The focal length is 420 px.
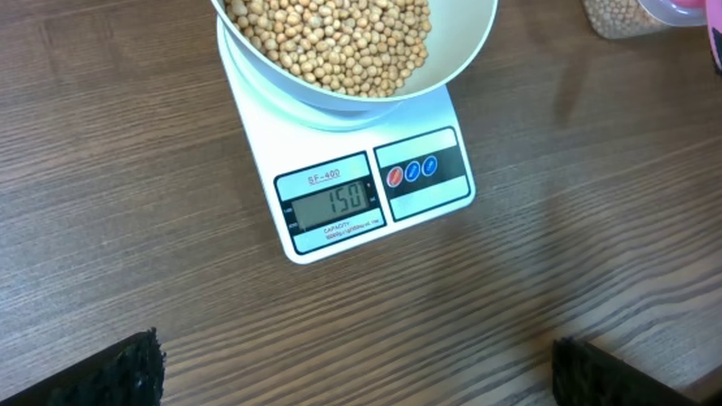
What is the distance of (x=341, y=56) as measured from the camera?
0.852ft

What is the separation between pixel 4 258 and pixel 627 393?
0.316 meters

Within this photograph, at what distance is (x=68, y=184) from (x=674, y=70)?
0.535 metres

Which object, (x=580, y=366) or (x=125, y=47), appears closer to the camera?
(x=580, y=366)

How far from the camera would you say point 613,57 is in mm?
398

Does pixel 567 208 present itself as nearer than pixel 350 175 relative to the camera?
No

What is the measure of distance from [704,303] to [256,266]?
1.362 ft

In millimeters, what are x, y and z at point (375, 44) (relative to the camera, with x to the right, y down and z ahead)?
(9, -102, 273)

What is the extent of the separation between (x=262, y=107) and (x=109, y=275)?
0.143 m

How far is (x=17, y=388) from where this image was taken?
0.809ft

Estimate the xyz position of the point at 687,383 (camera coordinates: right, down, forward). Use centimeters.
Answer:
(30.0, 16.5, 37.5)

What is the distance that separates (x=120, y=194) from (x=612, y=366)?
0.283 metres

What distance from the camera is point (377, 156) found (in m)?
0.301

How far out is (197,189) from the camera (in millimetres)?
286

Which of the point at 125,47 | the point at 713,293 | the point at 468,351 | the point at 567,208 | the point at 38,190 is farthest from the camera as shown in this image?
the point at 713,293

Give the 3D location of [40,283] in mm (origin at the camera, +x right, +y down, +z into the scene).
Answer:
(-194, 48, 256)

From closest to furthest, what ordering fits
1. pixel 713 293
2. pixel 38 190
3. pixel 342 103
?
pixel 342 103 → pixel 38 190 → pixel 713 293

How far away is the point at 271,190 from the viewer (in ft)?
0.917

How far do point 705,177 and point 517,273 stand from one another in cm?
24.2

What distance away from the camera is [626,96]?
1.300ft

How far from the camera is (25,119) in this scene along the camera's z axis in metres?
0.265

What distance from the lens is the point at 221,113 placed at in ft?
0.972

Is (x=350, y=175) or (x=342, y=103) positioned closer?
(x=342, y=103)
